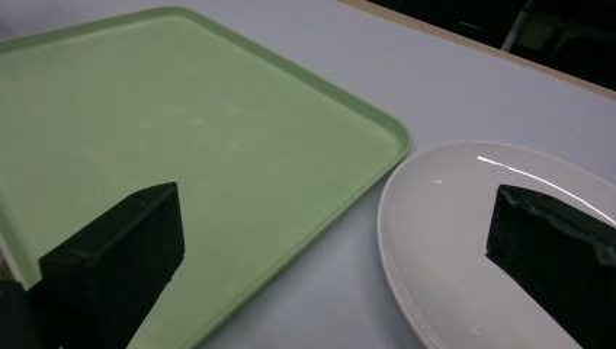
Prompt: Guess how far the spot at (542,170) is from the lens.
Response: 9.6 in.

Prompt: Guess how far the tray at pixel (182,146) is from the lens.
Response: 9.7 in.

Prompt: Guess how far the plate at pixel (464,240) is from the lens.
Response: 8.2 in.

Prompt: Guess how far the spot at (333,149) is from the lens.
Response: 10.0 in.

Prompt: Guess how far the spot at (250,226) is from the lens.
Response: 7.8 in.

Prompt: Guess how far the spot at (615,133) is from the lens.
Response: 12.2 in.

